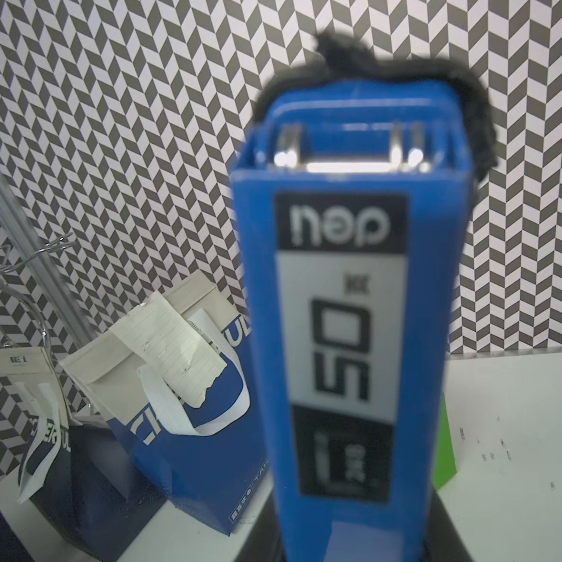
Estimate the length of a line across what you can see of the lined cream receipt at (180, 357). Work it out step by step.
Physical size ≈ 13.5 cm
Edge pixels: (132, 309), (209, 386)
Size in the image = √((209 − 132)² + (386 − 309)²) = 109 px
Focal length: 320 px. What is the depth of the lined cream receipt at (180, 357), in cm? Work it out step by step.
Distance from the camera = focal length × physical size / size in the image = 320 × 13.5 / 109 = 39.6 cm
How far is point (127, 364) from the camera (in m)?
0.370
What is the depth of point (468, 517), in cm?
36.7
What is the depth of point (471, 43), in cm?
42.2
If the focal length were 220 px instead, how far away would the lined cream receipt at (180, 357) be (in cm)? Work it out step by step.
Distance from the camera = focal length × physical size / size in the image = 220 × 13.5 / 109 = 27.2 cm
